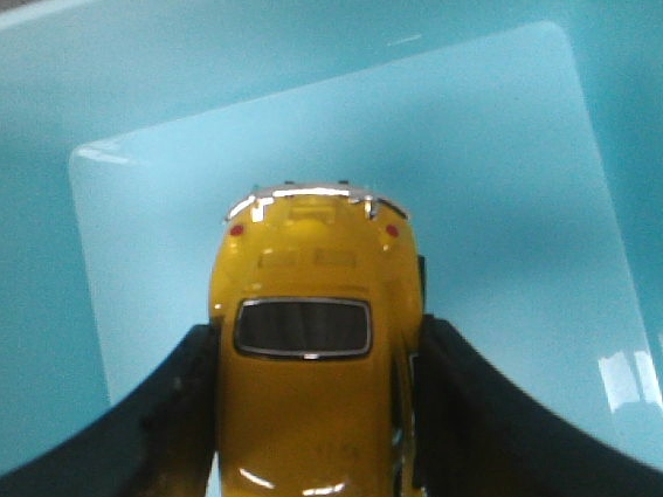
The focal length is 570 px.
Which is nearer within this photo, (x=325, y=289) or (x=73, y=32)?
(x=325, y=289)

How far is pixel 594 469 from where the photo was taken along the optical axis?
65 millimetres

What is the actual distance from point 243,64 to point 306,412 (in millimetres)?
139

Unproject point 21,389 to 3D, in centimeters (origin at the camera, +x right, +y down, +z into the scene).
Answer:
(-11.2, 5.1, 20.9)

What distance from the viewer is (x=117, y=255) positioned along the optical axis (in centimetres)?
25.0

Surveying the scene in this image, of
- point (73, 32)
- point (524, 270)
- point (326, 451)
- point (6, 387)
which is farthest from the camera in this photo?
point (524, 270)

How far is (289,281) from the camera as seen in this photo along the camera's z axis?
4.24 inches

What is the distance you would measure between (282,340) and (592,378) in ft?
0.537

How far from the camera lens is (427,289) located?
233 mm

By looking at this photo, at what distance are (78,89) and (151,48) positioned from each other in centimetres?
3.7

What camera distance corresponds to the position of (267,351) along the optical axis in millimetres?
104

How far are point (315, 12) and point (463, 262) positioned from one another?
0.112m

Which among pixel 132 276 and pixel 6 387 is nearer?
pixel 6 387

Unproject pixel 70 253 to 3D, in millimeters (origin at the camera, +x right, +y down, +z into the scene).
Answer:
(-113, 2, 248)

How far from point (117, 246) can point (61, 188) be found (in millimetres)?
35

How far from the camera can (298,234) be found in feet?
0.370

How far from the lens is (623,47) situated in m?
0.184

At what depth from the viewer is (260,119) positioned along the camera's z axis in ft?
0.794

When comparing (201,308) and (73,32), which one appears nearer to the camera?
(73,32)

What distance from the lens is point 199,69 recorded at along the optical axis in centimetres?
19.6

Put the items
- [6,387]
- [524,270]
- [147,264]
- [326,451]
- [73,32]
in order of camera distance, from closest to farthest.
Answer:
1. [326,451]
2. [73,32]
3. [6,387]
4. [524,270]
5. [147,264]

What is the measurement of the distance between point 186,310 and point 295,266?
0.490 ft

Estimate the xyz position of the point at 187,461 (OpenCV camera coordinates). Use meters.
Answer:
(-0.020, 0.029, 0.080)
